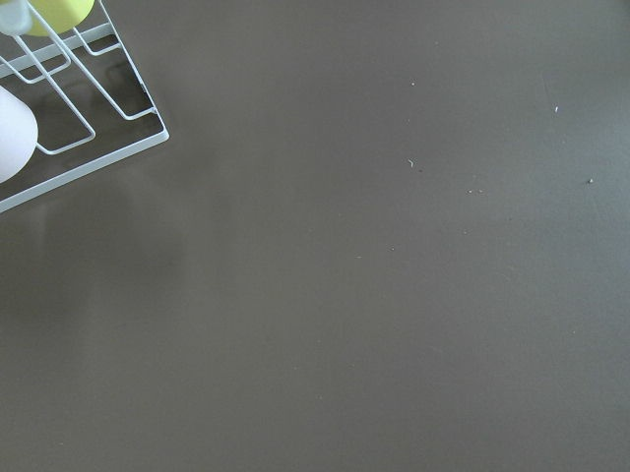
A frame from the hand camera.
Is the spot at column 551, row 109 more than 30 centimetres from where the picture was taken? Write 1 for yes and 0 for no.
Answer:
1
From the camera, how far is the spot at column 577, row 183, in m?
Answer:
0.439 metres.
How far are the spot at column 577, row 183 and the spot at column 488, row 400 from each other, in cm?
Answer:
22.5 centimetres.
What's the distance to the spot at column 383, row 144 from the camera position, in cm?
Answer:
43.5 centimetres.
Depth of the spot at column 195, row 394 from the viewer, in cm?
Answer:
36.2 centimetres.
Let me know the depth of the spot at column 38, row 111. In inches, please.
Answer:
16.4 inches.
